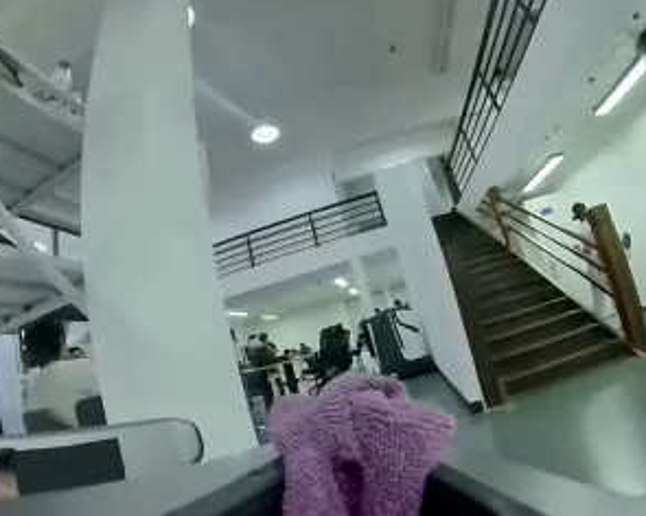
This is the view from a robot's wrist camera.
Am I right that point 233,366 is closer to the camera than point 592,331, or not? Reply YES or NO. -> YES
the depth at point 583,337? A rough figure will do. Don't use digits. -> two hundred sixteen centimetres
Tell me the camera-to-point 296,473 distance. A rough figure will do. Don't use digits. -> eight centimetres
